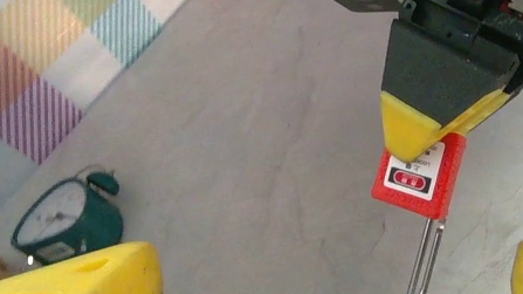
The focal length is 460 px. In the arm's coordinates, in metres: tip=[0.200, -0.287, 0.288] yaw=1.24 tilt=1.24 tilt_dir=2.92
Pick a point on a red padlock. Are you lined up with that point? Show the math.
Red padlock: pixel (420, 176)
Spot straight below the gripper: below the image
Offset right in the image ≈ 0.009 m
Offset up in the image ≈ 0.095 m
Image right, in the arm's axes = (cos(yaw), sin(yaw)) = (cos(1.24), sin(1.24)) = (0.325, 0.946)
Image up, in the arm's axes = (-sin(yaw), cos(yaw)) = (-0.946, 0.325)
Move = offset right × image right + offset up × image up = 0.009 × (0.325, 0.946) + 0.095 × (-0.946, 0.325) = (-0.087, 0.039) m
Goal = tip + move = (0.200, -0.287) + (-0.087, 0.039) = (0.113, -0.248) m
Distance to move = √((-0.087)² + 0.039²) = 0.095 m
Lined up (within 0.02 m)? 0.095 ≥ 0.02, so no
